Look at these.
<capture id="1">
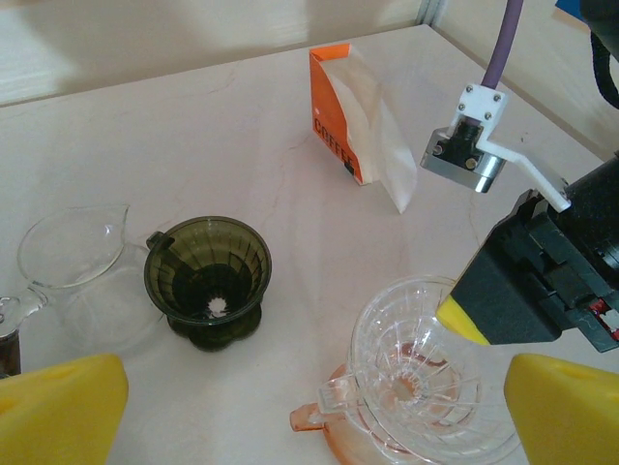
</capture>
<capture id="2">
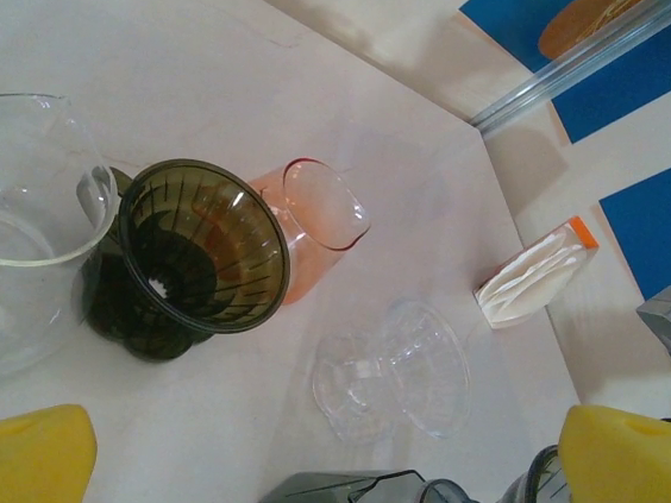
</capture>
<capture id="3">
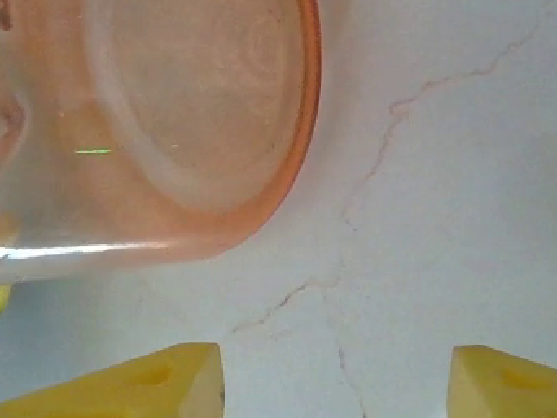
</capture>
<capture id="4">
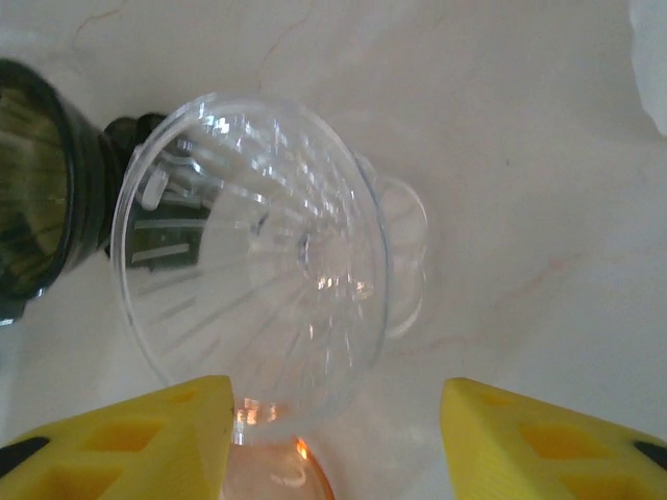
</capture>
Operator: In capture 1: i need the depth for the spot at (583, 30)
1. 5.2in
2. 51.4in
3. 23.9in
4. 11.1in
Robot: 3
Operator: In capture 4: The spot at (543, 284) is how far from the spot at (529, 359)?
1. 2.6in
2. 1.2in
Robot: 2
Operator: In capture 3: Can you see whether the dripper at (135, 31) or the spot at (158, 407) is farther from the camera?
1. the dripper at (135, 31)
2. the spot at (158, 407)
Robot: 1
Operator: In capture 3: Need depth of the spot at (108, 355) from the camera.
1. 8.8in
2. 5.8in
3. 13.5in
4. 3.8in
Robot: 1
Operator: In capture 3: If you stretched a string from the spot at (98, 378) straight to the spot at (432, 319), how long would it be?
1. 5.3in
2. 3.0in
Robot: 2
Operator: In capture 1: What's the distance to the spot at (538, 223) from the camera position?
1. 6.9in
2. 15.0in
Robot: 1
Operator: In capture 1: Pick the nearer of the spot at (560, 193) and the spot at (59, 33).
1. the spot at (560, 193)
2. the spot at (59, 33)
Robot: 1
